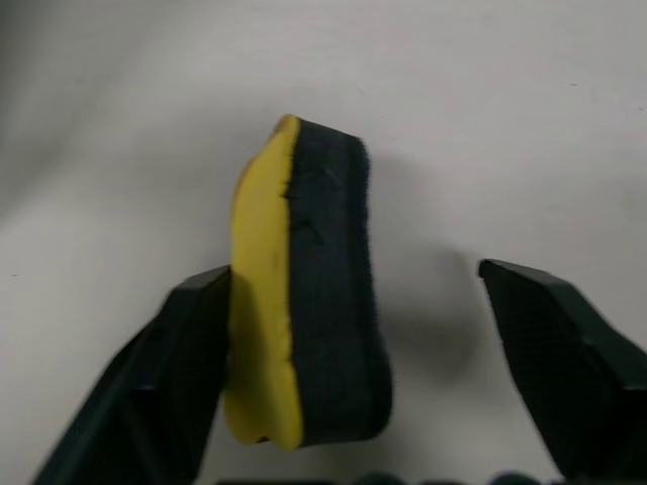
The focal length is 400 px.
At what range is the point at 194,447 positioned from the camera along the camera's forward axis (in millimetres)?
70

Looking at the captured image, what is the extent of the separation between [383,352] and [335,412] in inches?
0.64

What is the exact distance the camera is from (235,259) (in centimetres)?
9.7

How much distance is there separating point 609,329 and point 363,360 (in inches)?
1.72

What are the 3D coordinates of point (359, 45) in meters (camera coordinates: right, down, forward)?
(0.015, -0.073, 0.147)

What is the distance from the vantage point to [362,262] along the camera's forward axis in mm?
90

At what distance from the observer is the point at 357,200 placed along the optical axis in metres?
0.095

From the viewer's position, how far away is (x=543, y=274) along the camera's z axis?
0.276 feet

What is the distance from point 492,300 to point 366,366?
0.126 feet

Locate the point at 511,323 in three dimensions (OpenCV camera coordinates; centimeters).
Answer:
(4.3, 1.8, 8.9)

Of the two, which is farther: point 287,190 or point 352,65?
point 352,65

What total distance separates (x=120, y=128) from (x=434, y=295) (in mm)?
113

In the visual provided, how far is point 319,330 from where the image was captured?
0.265 ft

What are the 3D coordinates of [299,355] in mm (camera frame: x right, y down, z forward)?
(-4, 22, 79)

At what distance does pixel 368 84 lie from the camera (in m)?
0.140

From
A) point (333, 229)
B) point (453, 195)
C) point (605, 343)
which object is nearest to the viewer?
point (605, 343)

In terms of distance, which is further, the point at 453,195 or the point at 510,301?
the point at 453,195

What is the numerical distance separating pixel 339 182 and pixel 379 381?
45 mm

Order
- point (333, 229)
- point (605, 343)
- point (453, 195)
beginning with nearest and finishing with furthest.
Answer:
point (605, 343) < point (333, 229) < point (453, 195)

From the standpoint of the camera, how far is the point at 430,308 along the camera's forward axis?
0.109m

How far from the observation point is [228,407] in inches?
3.56

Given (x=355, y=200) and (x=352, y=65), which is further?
(x=352, y=65)
